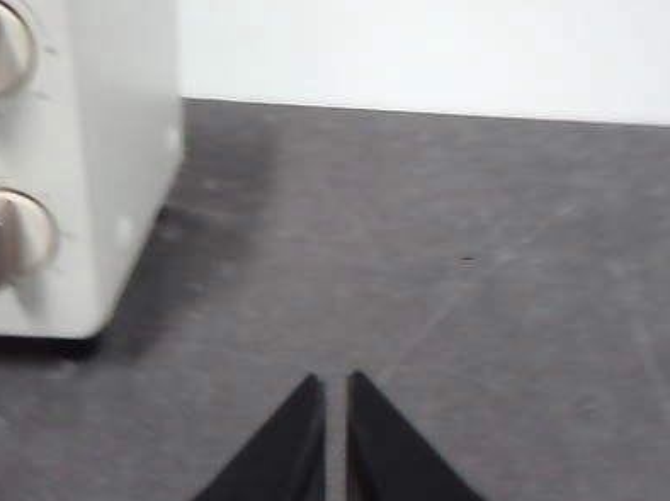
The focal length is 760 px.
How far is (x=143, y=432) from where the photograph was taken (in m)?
0.326

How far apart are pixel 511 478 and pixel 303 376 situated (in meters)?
0.104

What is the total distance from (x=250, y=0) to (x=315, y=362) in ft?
1.264

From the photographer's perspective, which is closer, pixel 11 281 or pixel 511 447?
pixel 11 281

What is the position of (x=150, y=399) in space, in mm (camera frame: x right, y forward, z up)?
(-82, 343, -66)

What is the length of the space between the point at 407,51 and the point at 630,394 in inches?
15.28

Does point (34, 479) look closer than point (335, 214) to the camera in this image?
Yes

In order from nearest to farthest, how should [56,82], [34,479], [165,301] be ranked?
1. [56,82]
2. [34,479]
3. [165,301]

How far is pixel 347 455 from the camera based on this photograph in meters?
0.113

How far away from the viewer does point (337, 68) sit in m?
0.673

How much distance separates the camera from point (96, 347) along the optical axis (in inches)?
14.66

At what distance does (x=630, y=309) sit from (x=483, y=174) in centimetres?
19.0

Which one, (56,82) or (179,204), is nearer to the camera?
(56,82)

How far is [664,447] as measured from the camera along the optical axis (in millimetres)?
342

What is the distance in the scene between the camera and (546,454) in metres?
0.333

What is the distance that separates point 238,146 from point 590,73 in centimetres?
31.6

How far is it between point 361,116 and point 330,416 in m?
0.410

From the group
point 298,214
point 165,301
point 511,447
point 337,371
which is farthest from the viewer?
point 298,214

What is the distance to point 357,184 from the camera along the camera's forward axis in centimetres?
56.4

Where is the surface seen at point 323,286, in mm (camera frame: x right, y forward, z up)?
(-6, 438, -20)

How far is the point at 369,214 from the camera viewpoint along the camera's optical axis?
0.522m

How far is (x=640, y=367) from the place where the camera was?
1.286 ft

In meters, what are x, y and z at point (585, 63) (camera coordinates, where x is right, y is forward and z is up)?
(0.219, 0.666, 0.164)
